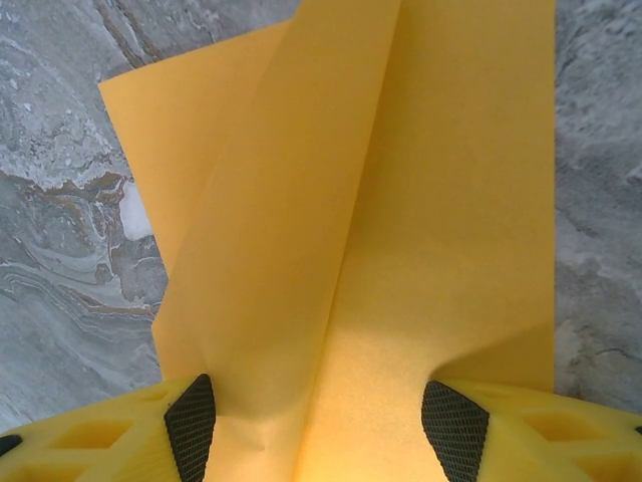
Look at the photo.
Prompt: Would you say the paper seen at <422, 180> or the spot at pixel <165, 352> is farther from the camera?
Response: Of the paper seen at <422, 180> and the spot at pixel <165, 352>, the more remote from the camera is the spot at pixel <165, 352>.

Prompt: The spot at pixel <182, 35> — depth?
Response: The depth of the spot at pixel <182, 35> is 8.2 cm.

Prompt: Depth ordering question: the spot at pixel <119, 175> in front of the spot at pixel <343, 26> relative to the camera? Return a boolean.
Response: False

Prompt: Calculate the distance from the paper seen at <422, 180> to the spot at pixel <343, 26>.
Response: Taking depth into account, the paper seen at <422, 180> and the spot at pixel <343, 26> are 3.1 cm apart.

